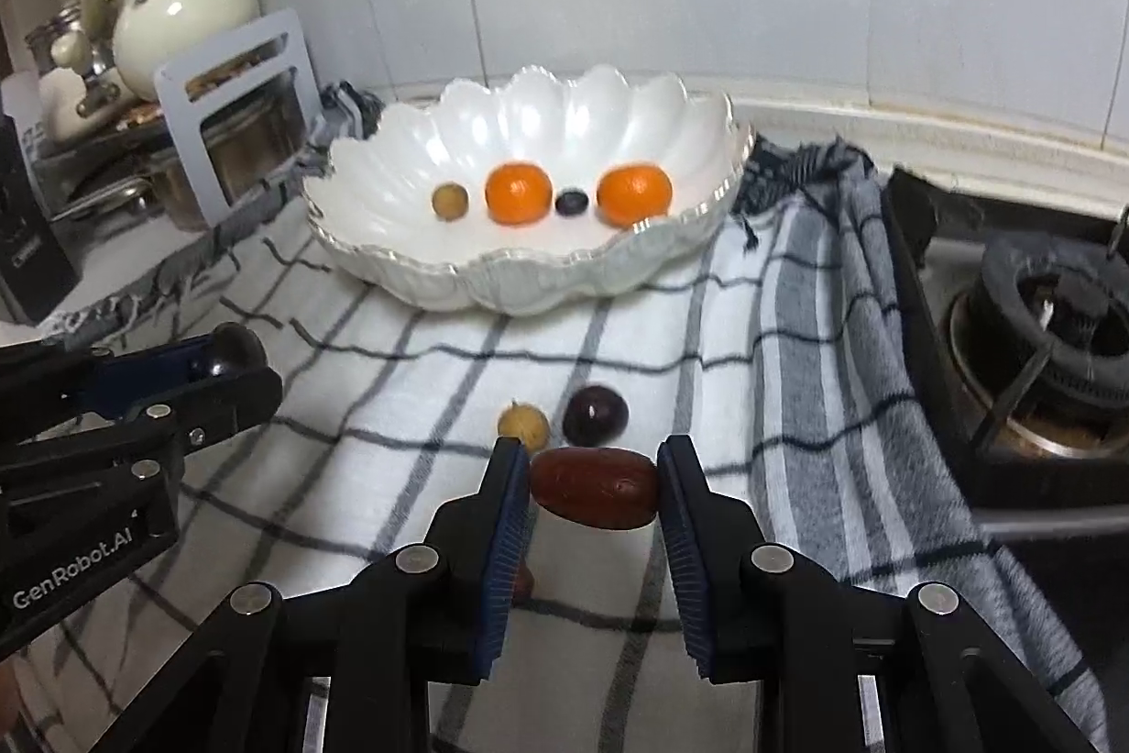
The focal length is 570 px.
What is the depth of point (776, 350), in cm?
24.9
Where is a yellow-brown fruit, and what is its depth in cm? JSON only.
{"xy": [523, 421], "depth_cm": 22.9}
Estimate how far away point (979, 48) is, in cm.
35.1
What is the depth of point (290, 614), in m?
0.07
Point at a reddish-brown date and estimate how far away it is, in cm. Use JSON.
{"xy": [594, 488], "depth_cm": 11.7}
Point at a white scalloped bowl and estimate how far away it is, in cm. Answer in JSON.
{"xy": [656, 241], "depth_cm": 25.7}
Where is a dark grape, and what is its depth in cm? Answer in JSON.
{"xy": [594, 413], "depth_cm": 22.8}
